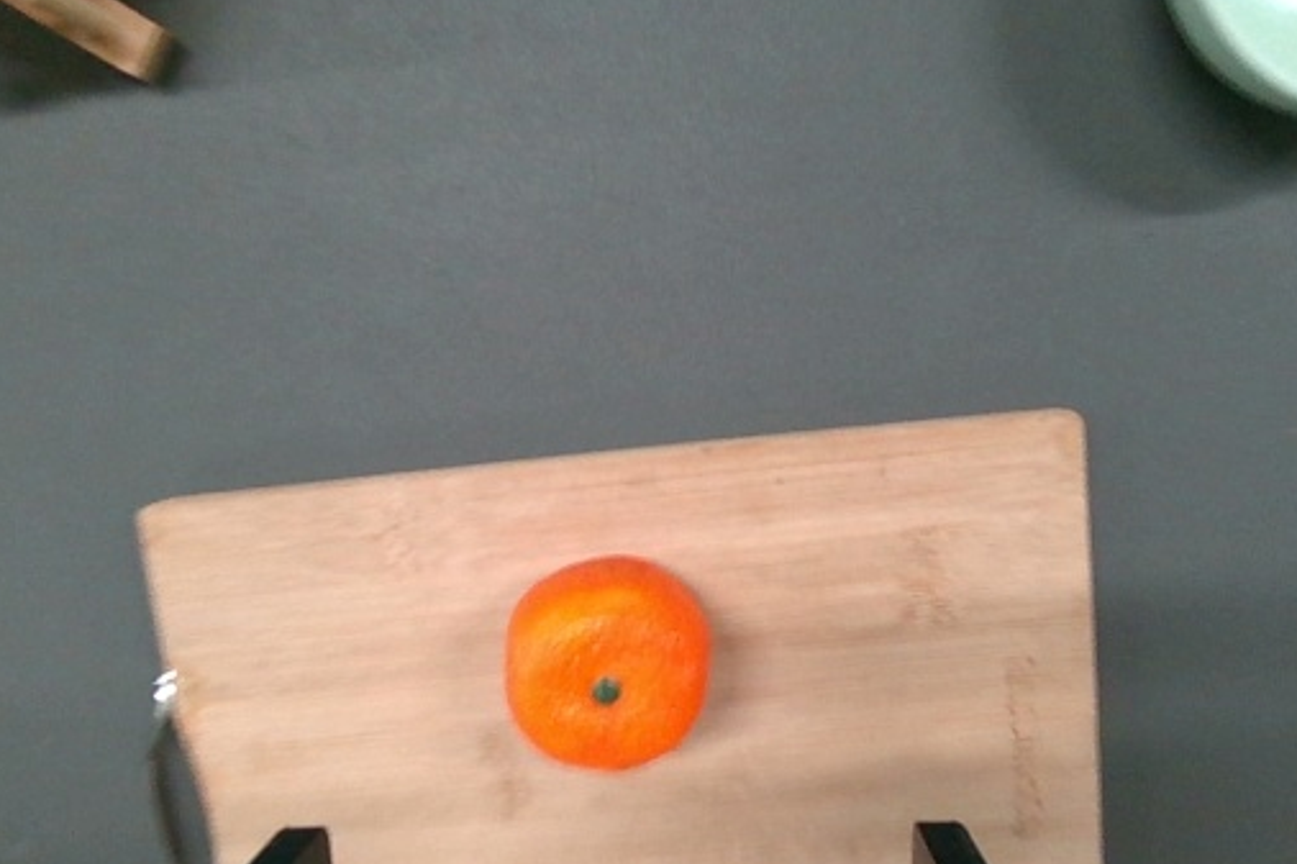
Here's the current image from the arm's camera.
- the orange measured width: 2.4 inches
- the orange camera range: 11.7 inches
